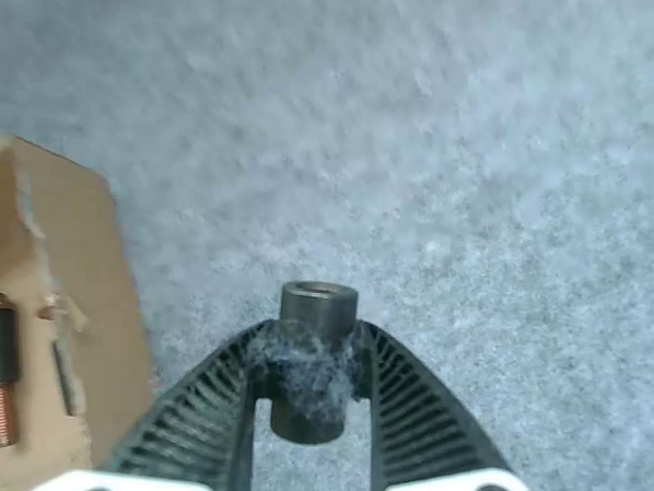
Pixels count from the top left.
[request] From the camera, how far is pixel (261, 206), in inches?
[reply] 8.7 inches
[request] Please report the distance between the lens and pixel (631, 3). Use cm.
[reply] 17.7 centimeters
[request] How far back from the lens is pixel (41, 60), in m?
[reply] 0.297 meters
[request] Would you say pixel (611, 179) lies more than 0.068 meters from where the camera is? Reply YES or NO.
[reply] YES
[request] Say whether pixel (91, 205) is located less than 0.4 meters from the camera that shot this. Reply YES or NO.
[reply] YES
